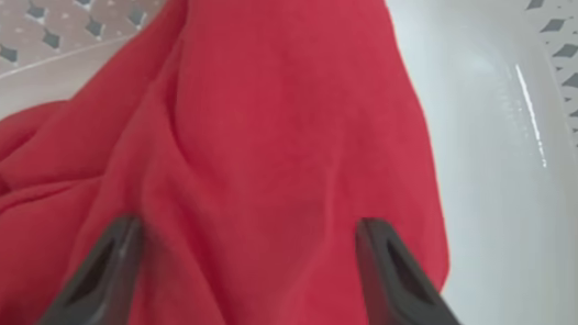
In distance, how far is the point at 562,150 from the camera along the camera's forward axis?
223mm

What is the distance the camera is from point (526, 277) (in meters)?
0.24

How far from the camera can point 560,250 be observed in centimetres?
22.9

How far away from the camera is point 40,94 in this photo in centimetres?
17.8

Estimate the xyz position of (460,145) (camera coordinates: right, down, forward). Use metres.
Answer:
(0.077, -0.007, 0.244)

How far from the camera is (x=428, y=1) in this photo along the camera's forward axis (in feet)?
0.77

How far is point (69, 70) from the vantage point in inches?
6.87

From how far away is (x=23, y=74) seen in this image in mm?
174

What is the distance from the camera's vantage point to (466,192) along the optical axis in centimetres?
24.4

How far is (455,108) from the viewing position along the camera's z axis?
0.795ft
